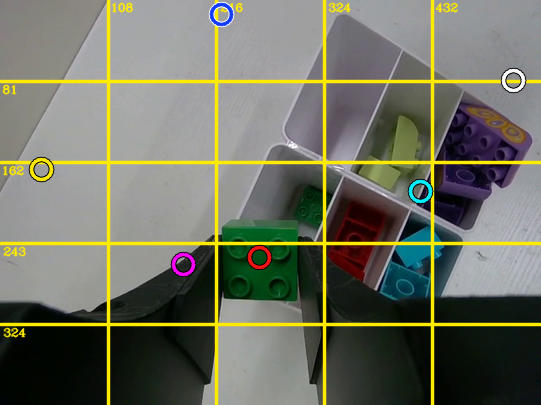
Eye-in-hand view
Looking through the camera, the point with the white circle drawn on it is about 0.315m away.
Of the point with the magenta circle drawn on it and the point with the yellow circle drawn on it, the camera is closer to the point with the magenta circle drawn on it.
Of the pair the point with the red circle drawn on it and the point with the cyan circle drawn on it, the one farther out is the point with the cyan circle drawn on it.
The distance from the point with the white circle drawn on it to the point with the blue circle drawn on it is 0.318m.
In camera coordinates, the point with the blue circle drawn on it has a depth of 0.385m.
